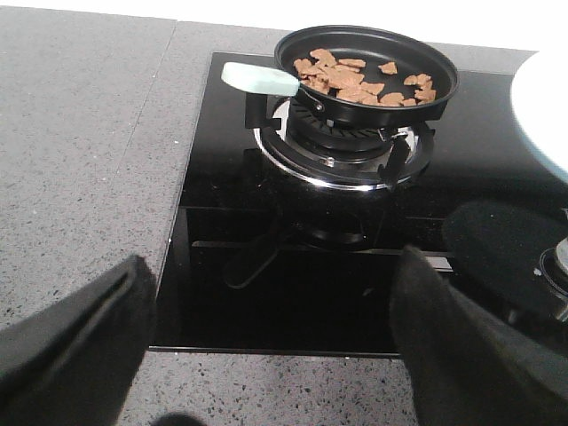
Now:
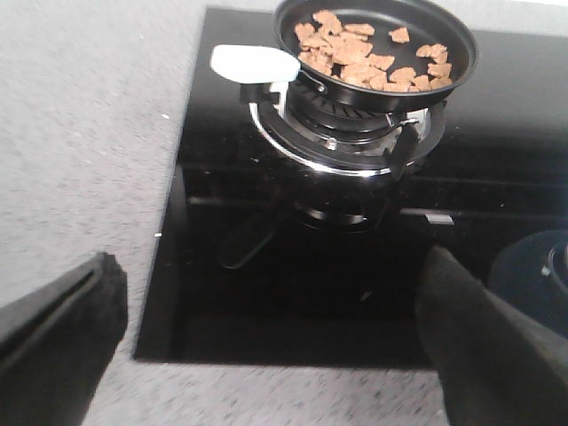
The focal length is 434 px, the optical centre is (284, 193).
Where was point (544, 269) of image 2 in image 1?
[536, 271]
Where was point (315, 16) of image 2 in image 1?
[312, 53]
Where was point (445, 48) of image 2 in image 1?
[429, 77]
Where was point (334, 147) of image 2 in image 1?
[332, 165]
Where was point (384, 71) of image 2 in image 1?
[375, 95]
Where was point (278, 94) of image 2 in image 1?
[279, 120]
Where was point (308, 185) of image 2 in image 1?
[309, 197]
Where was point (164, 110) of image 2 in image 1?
[175, 137]
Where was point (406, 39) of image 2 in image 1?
[394, 71]
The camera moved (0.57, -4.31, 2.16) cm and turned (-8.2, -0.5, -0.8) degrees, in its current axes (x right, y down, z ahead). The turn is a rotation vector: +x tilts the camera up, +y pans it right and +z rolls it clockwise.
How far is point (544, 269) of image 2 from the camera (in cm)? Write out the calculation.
Same point in image 1: (536, 271)
Lens distortion: small
Corrected for the turn = (536, 271) rotated by (8.2, 0.5, 0.8) degrees = (536, 212)
Shift in y = 212 − 269 = -57 px
Pixels from centre = 212 − 193 = 19 px
Depth = (focal length × move down − pixels from centre × move ahead) / shift = (434 × (-4.31) − 19 × 2.16) / (-57) = (-1870.54 − 41.04) / (-57) = -1911.58 / (-57) = 33.5 cm
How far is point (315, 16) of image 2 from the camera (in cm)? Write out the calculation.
Same point in image 1: (312, 53)
Lens distortion: small
Corrected for the turn = (312, 53) rotated by (8.2, 0.5, 0.8) degrees = (320, -19)
Shift in y = -19 − 16 = -35 px
Pixels from centre = -19 − 193 = -212 px
Depth = (focal length × move down − pixels from centre × move ahead) / shift = (434 × (-4.31) − (-212) × 2.16) / (-35) = (-1870.54 − (-457.92)) / (-35) = -1412.62 / (-35) = 40.4 cm
